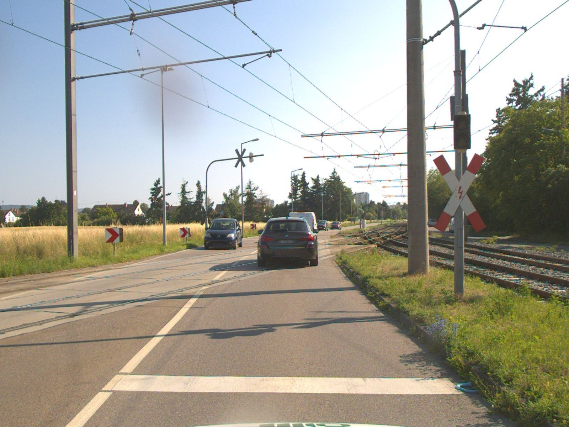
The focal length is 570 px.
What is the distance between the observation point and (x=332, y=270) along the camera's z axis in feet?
51.9

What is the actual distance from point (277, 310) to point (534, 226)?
40658mm

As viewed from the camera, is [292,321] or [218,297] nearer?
[292,321]

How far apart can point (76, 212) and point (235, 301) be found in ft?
34.3

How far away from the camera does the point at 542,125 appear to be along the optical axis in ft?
156

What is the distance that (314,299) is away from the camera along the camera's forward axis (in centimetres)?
1049

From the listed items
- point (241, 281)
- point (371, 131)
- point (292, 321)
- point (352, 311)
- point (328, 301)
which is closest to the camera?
point (292, 321)

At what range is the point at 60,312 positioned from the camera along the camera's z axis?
343 inches

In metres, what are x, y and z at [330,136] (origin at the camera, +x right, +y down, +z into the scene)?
(3.29, -5.33, 41.48)

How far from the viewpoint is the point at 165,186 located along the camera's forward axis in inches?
1135

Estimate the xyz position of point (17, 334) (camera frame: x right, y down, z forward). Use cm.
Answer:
(-323, 140, 690)

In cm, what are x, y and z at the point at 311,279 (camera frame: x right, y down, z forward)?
(65, 149, 1370)

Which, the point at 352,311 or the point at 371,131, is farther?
the point at 371,131

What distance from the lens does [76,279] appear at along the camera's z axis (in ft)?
46.8

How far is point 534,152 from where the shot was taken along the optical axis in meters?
43.9

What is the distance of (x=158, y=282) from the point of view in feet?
42.8

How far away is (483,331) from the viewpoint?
20.6 feet

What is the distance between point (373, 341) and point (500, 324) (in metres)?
1.47

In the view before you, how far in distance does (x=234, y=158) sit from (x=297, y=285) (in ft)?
89.1

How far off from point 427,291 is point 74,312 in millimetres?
5449

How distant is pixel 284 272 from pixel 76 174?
8099 millimetres

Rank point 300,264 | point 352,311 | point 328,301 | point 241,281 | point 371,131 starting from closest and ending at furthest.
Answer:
point 352,311 < point 328,301 < point 241,281 < point 300,264 < point 371,131

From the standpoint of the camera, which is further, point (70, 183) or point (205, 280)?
point (70, 183)
